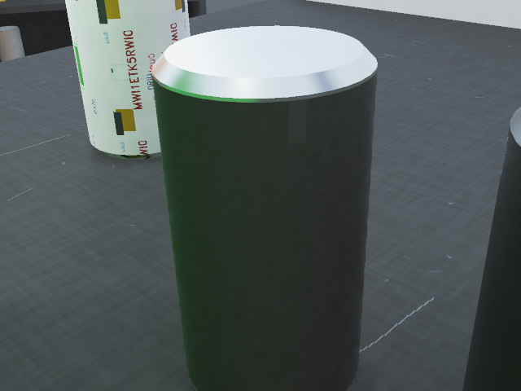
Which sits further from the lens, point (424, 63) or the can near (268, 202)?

Point (424, 63).

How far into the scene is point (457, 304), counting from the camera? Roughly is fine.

26cm.

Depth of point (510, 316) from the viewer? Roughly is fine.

16cm.

